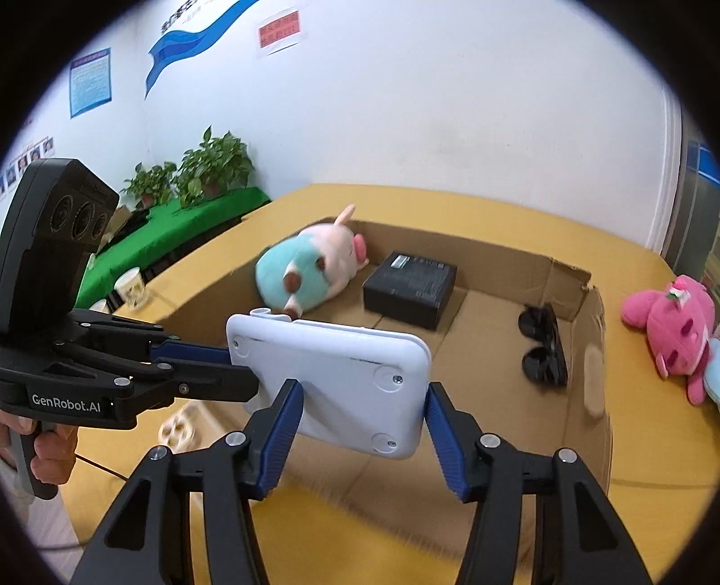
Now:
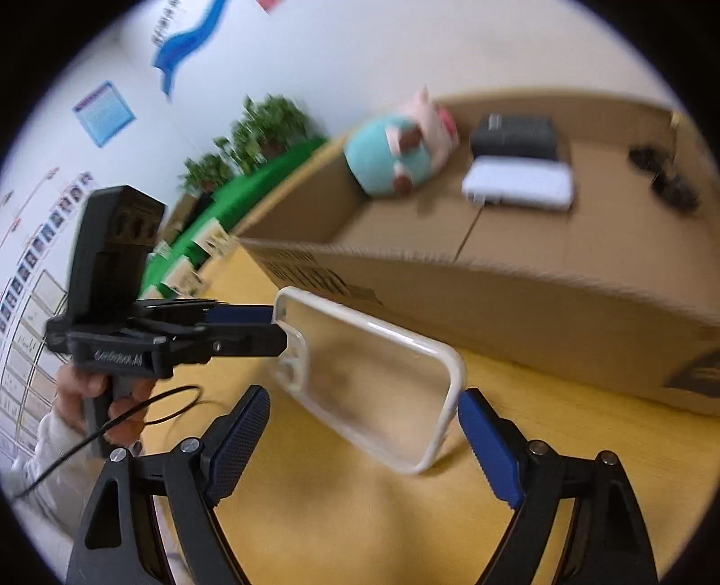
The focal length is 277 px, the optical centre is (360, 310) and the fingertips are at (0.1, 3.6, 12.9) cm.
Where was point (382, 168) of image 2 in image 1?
[278, 294]
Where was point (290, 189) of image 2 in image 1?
[202, 288]
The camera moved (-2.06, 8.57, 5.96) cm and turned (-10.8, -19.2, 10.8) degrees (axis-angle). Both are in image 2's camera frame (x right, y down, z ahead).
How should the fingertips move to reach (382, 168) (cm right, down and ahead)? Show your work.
In image 1: (278, 294)
Lens distortion: too large to triangulate
Estimated depth ~ 28.1 cm
Right of the camera ~ 2.5 cm
Down from the camera ~ -15.9 cm
From the fingertips = (right, down, depth) - fingertips = (2.5, -15.9, 28.1) - (0.1, 3.6, 12.9) = (2.4, -19.5, 15.2) cm
If I closed now, would that point be between the fingertips? no
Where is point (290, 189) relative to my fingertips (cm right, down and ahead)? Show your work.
In image 1: (202, 288)
Lens distortion: too large to triangulate
Estimated depth ~ 28.9 cm
Right of the camera ~ -8.1 cm
Down from the camera ~ -13.9 cm
From the fingertips = (right, down, depth) - fingertips = (-8.1, -13.9, 28.9) - (0.1, 3.6, 12.9) = (-8.2, -17.5, 16.0) cm
If I closed now, would that point be between the fingertips? no
